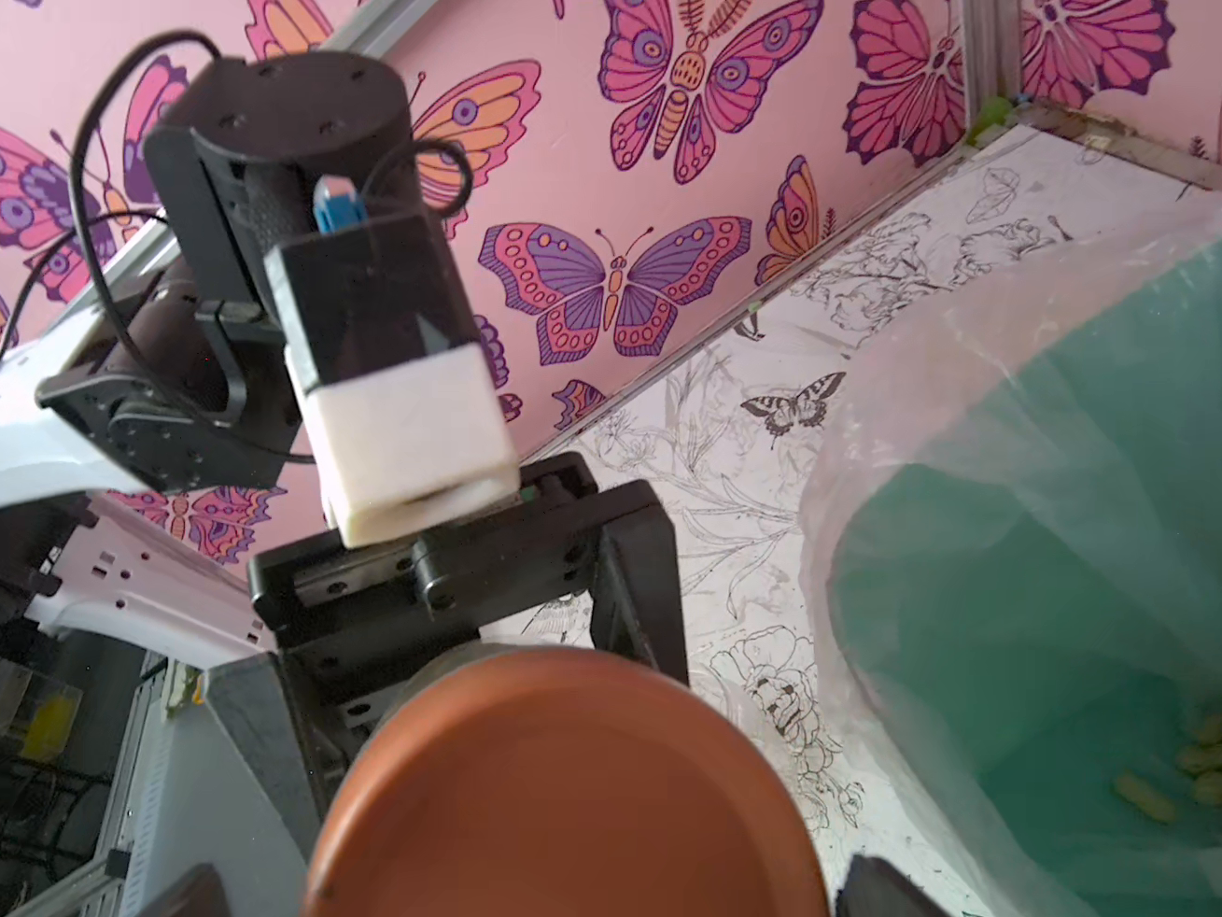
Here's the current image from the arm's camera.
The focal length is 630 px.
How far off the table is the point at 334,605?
35.9cm
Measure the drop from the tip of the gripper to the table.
36.4cm
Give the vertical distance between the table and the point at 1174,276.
26.2cm
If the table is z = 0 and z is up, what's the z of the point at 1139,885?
1.8cm
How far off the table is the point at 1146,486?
20.7cm
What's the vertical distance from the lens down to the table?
45.4cm
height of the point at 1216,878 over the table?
2.4cm
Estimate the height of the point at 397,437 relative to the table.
40.7cm
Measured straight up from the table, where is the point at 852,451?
26.8cm
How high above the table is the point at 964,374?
26.7cm
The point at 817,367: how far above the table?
0.0cm
